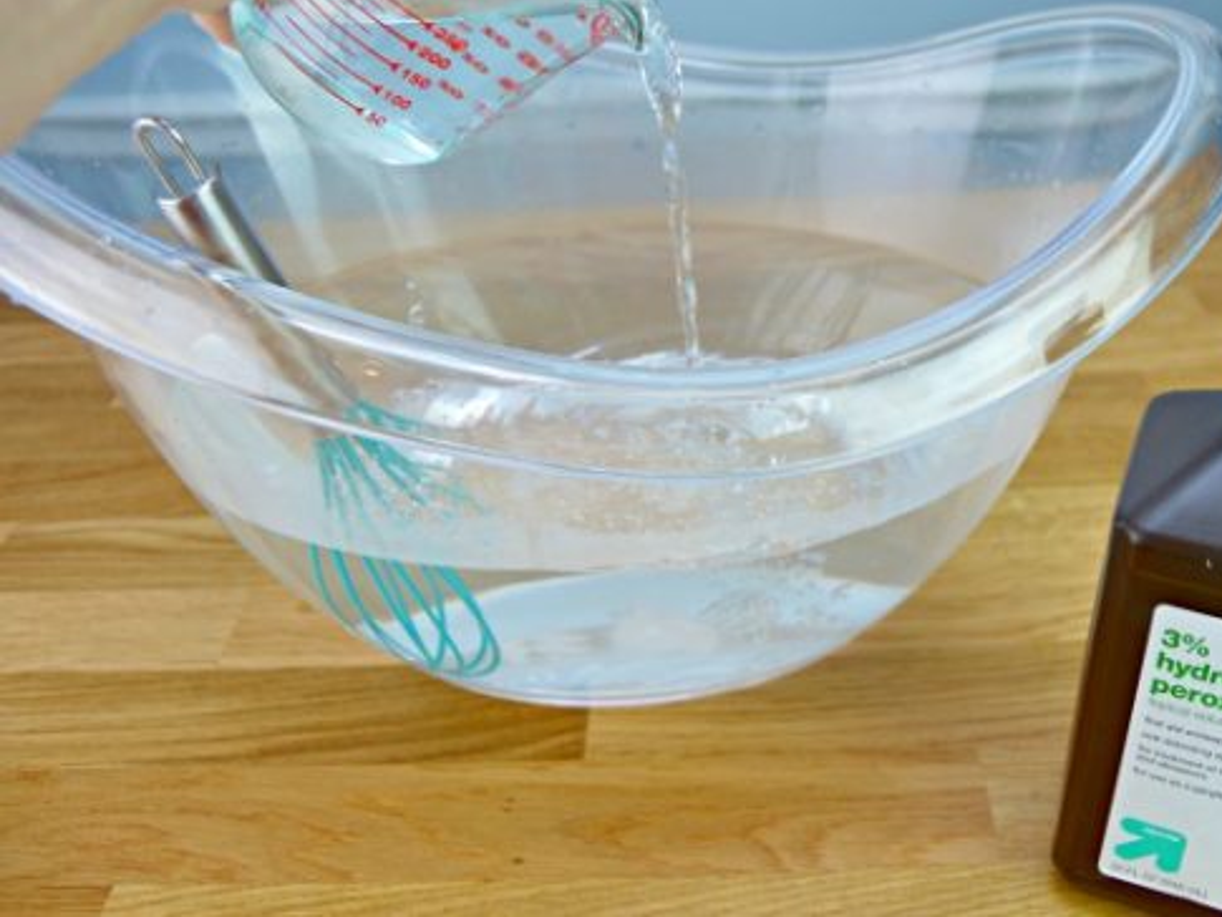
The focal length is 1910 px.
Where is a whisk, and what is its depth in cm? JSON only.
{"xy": [338, 454], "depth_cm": 61.2}
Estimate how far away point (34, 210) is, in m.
0.550
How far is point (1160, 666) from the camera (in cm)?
57.1
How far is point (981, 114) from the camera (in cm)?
82.0
